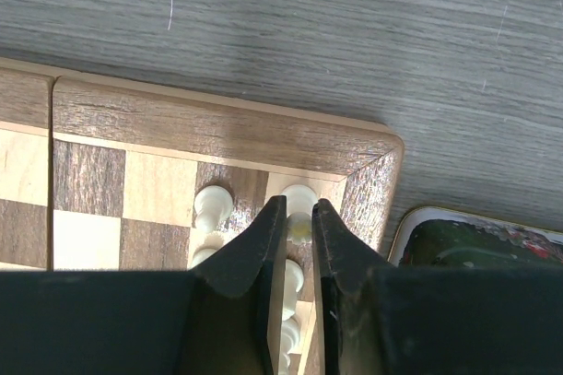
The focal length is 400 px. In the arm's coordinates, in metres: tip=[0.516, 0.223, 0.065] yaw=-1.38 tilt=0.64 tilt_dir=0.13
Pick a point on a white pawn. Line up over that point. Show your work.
White pawn: pixel (214, 205)
Spot straight below the gripper: (296, 189)
Error right in the picture ≈ -0.034 m
Error up in the picture ≈ -0.005 m
Picture right, in the arm's axes = (cos(yaw), sin(yaw)) = (cos(-1.38), sin(-1.38)) = (0.190, -0.982)
Picture up, in the arm's axes = (-sin(yaw), cos(yaw)) = (0.982, 0.190)
Move = error right · picture right + error up · picture up = -0.034 · (0.190, -0.982) + (-0.005) · (0.982, 0.190) = (-0.011, 0.032) m
Goal = tip + move = (0.516, 0.223) + (-0.011, 0.032) = (0.505, 0.255) m
Length of the move = √((-0.011)² + 0.032²) = 0.034 m
Lined up already (within 0.02 m)? 0.034 ≥ 0.02, so no
